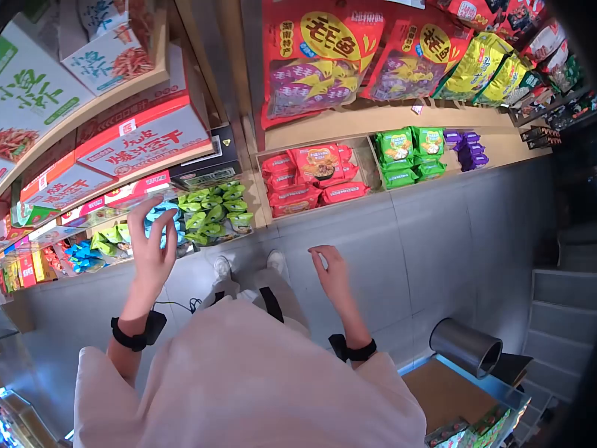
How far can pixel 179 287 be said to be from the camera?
4.340 ft

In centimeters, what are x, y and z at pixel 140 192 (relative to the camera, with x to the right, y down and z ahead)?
(-35.0, -7.3, 42.3)

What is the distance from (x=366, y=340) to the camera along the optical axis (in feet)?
1.350

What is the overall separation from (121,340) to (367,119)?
909 millimetres

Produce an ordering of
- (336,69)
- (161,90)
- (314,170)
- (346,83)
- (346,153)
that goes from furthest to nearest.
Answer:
1. (346,153)
2. (314,170)
3. (346,83)
4. (336,69)
5. (161,90)

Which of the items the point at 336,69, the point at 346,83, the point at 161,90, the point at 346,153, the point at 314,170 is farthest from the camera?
the point at 346,153

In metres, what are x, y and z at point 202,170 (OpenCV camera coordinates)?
(-0.200, -0.115, 0.448)

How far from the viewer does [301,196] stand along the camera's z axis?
28.34 inches

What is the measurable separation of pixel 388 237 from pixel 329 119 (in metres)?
1.087

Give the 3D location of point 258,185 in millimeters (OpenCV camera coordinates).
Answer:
(-142, -137, 809)

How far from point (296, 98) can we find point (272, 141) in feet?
0.976

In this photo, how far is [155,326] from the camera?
1.048ft

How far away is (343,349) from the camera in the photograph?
0.422 metres

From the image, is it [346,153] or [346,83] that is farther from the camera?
[346,153]

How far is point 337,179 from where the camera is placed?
718 mm

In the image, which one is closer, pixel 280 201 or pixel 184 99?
pixel 184 99

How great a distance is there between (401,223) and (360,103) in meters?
1.100

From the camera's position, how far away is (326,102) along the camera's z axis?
0.433m

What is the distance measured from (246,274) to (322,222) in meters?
0.578

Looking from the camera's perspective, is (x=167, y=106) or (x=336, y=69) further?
(x=336, y=69)

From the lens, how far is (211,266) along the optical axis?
1.347 metres

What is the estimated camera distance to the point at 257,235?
1.416m

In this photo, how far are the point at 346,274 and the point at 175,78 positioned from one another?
1.474 ft
